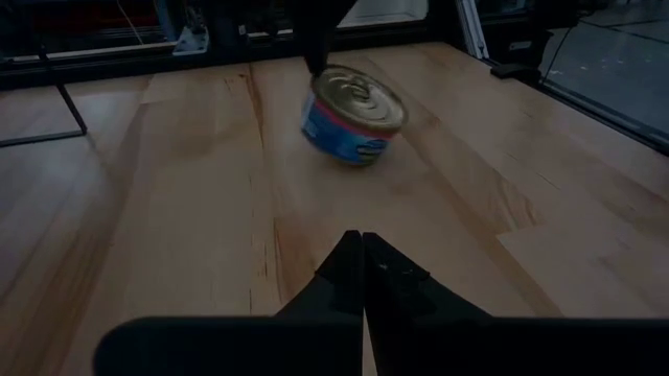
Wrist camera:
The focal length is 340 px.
Depth to the spot at pixel <329, 283>, please. Use m. Just the number.
=> 0.070
As seen in the photo, which lies farther from the camera: the spot at pixel <539, 296> or the spot at pixel <222, 124>?
=> spot at pixel <222, 124>
How far does the spot at pixel <571, 151> lie from the point of view of this shot (m)? Just the number.
=> 0.293
